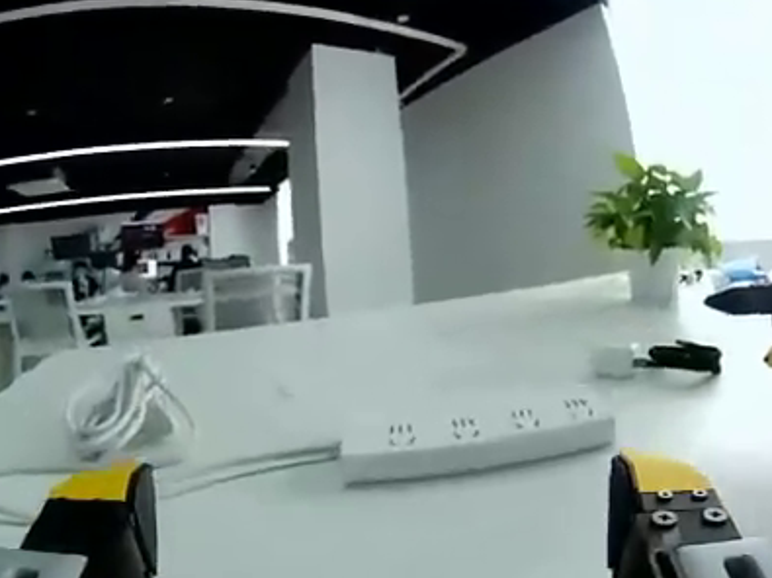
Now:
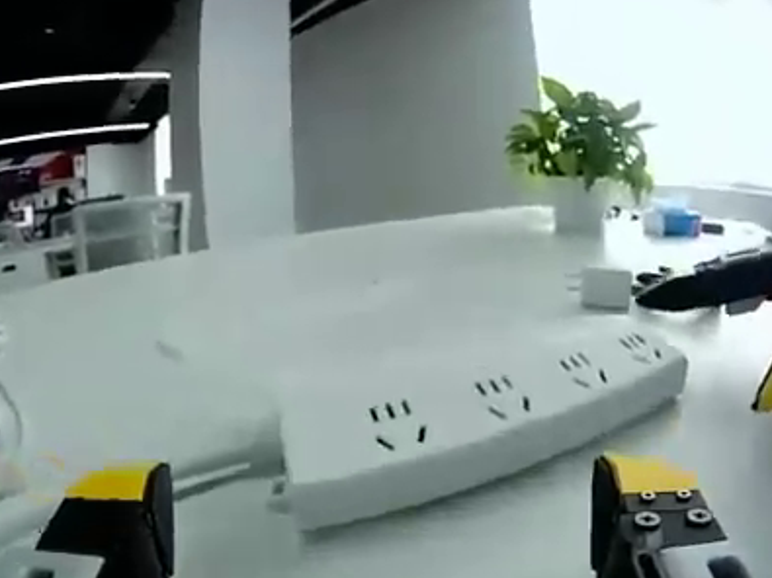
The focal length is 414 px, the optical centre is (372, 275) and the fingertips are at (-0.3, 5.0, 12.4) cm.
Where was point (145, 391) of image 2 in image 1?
[269, 414]
